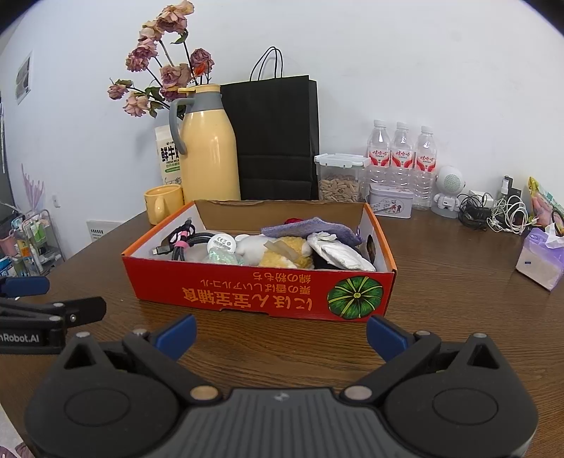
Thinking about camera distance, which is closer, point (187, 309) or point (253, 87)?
point (187, 309)

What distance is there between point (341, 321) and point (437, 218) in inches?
18.53

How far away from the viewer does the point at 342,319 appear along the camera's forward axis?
28.6cm

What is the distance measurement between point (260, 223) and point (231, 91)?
391 millimetres

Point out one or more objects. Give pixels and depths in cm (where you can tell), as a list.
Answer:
- purple cloth (310, 227): 33.2 cm
- yellow plush (287, 252): 31.7 cm
- red cardboard box (261, 289): 27.9 cm
- tin (391, 204): 56.9 cm
- tissue pack (541, 257)
- white round charger (221, 243)

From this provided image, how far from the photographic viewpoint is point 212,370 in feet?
0.763

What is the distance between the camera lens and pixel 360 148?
65.2cm

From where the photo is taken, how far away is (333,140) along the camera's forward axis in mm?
664

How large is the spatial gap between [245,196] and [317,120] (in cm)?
27.8

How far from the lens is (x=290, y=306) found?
0.940 ft

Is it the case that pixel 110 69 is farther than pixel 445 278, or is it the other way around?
pixel 110 69

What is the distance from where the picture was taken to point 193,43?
1.987 ft

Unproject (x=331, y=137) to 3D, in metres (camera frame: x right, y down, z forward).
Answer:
(0.132, -0.322, 0.662)

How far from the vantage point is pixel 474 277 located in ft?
1.148

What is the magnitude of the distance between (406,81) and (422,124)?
125 mm

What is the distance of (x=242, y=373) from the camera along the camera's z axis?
0.231m

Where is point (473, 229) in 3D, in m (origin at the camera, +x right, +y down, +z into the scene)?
(0.476, -0.061, 0.527)

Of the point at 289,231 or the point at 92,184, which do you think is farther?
the point at 92,184
